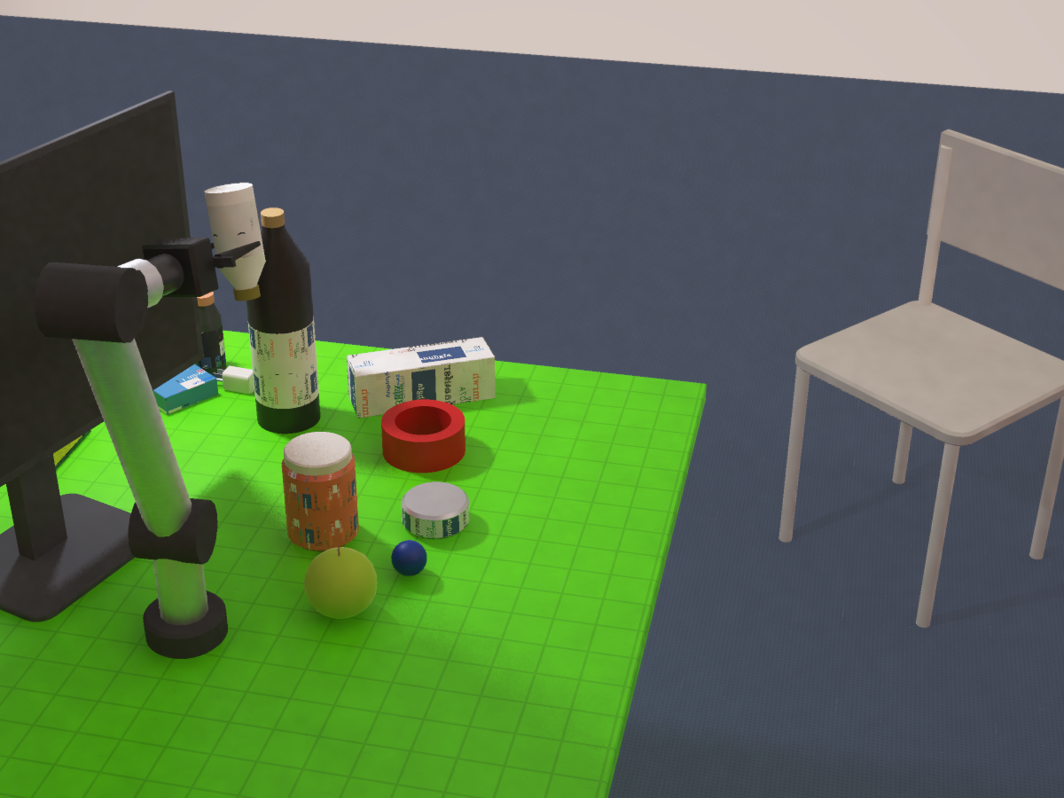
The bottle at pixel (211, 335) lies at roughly two hundred twenty-six centimetres from the camera.
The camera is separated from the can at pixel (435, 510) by one hundred ninety-three centimetres.
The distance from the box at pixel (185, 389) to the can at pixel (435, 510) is forty-eight centimetres.
